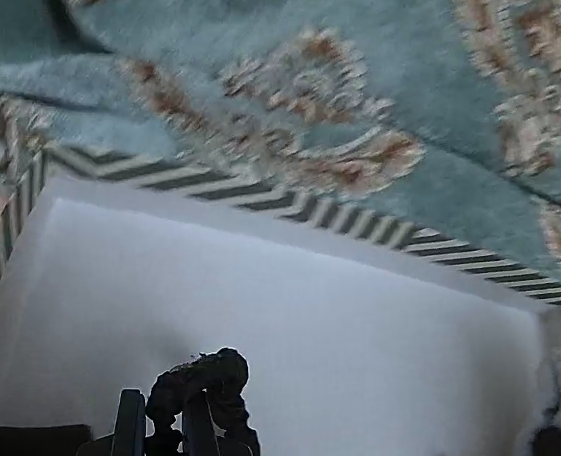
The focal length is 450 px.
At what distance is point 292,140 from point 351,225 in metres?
0.072

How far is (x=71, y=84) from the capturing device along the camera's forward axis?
237 millimetres

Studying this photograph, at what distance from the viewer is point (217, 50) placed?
26.4cm

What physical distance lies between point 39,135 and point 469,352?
0.872 ft

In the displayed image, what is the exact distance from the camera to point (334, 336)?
0.205m

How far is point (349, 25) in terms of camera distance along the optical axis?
264mm

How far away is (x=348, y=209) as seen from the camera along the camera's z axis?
21.1 cm

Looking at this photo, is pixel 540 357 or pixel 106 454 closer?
pixel 106 454

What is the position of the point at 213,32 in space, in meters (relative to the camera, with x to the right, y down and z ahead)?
(-0.035, -0.123, 0.262)

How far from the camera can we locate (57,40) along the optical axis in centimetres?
24.4

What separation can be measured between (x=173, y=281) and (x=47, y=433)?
0.290 ft

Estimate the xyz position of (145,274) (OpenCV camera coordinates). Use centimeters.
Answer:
(-5.9, 2.0, 19.0)

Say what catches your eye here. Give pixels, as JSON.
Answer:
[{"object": "black ruffled fabric scrunchie", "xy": [217, 396]}]

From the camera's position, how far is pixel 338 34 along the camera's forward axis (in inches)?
10.51

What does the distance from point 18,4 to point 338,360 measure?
0.267 metres

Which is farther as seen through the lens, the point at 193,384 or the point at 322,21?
the point at 322,21

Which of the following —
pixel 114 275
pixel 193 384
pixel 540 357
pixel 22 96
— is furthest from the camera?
pixel 540 357

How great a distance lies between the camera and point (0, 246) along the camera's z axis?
0.478ft
